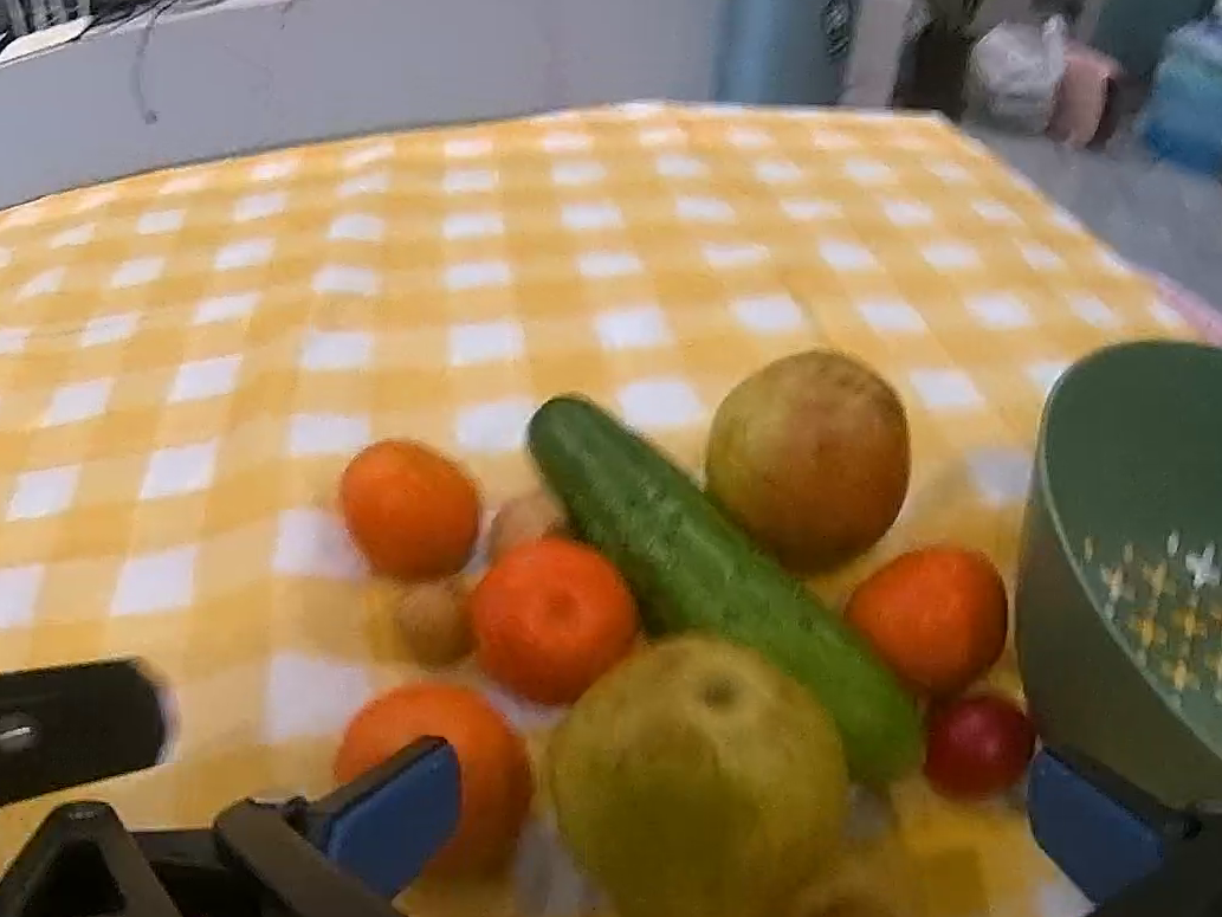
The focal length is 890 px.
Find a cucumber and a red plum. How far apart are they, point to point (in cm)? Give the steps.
Cucumber: pixel (721, 570), depth ≈ 23.3 cm
Red plum: pixel (981, 748), depth ≈ 22.1 cm
Offset in the image plane ≈ 8.2 cm
Depth offset = 23.3 - 22.1 = 1.2 cm
Straight-line distance = sqrt(offset in the image plane^2 + depth offset^2) = sqrt(8.2^2 + 1.2^2) = 8.3 cm
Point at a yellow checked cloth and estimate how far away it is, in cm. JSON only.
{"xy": [170, 405], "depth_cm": 30.3}
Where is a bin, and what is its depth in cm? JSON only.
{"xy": [791, 26], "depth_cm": 137.7}
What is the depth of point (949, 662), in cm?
23.1
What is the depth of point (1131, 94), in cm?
221.2
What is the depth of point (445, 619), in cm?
23.2
